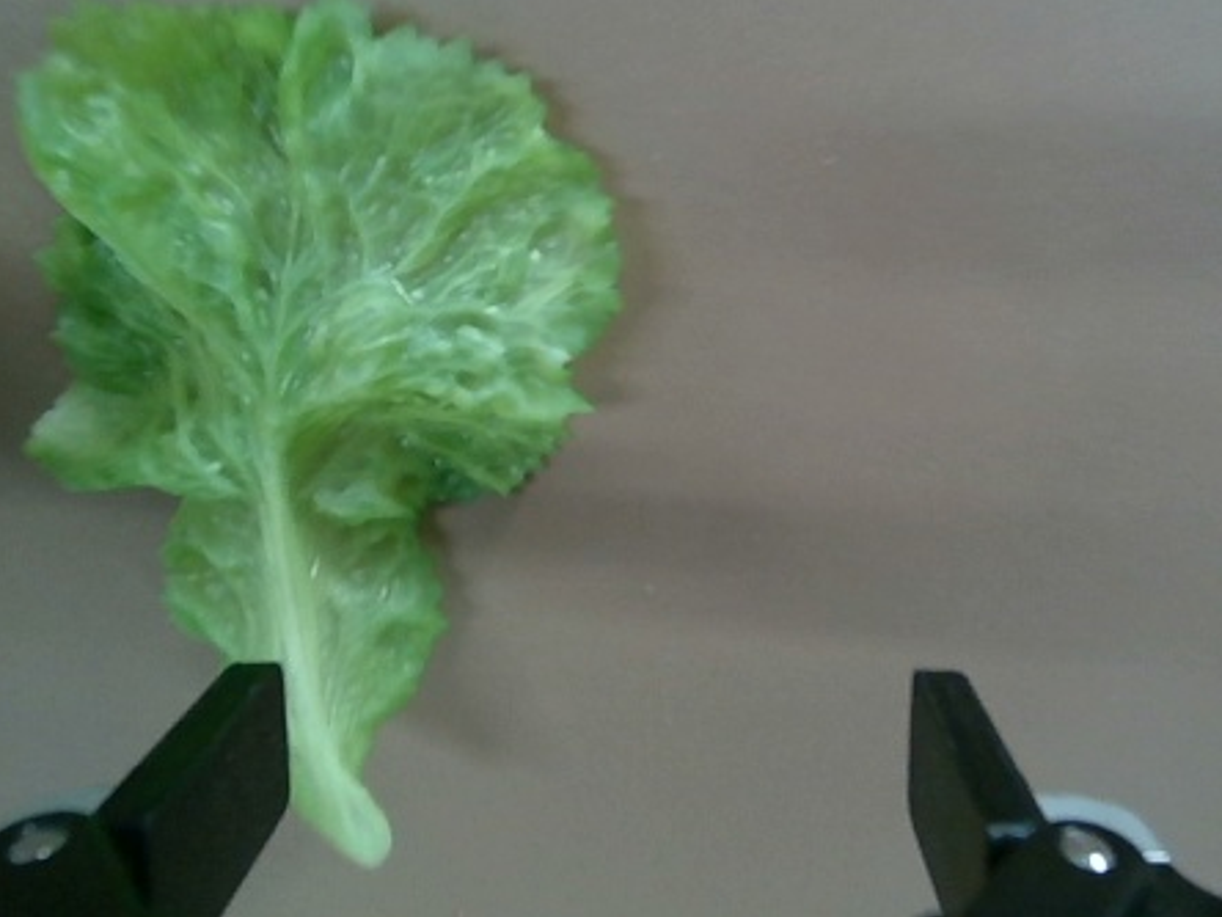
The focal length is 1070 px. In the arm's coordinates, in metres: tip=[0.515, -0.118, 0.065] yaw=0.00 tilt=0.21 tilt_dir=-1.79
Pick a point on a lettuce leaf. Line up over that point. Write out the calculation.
Lettuce leaf: pixel (331, 260)
Going straight down, the gripper lands at: (639, 480)
Error right in the picture ≈ -0.056 m
Error up in the picture ≈ 0.054 m
Picture right, in the arm's axes = (cos(yaw), sin(yaw)) = (cos(0.00), sin(0.00)) = (1.000, 0.000)
Picture up, in the arm's axes = (-sin(yaw), cos(yaw)) = (0.000, 1.000)
Move = error right * picture right + error up * picture up = -0.056 * (1.000, 0.000) + 0.054 * (0.000, 1.000) = (-0.056, 0.054) m
New position = tip + move = (0.515, -0.118) + (-0.056, 0.054) = (0.459, -0.064) m
Distance to move = sqrt((-0.056)^2 + 0.054^2) = 0.078 m
Lined up before the move (within 0.02 m)? 0.078 >= 0.02, so no
